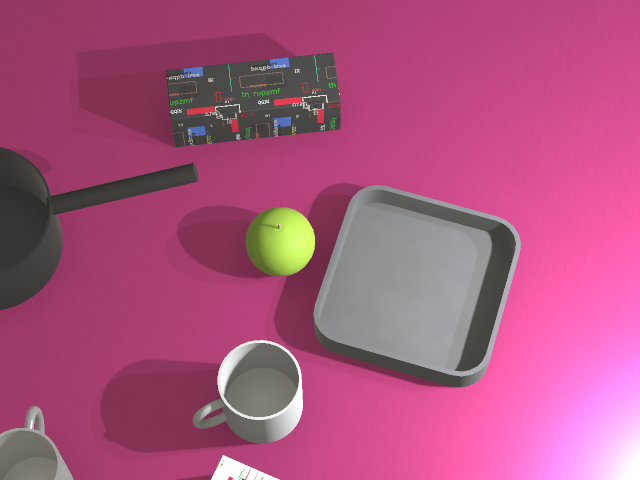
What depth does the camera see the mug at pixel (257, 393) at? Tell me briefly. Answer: Looks like 1.73 metres.
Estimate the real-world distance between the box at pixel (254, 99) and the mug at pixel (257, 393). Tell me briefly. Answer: ~0.35 metres
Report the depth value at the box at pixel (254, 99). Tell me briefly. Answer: Depth: 1.81 metres.
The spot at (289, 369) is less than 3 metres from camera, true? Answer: Yes
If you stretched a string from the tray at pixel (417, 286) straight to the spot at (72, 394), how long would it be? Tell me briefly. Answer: They're about 0.41 metres apart.
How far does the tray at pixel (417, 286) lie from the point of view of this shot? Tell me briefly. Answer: 1.79 metres, roughly.
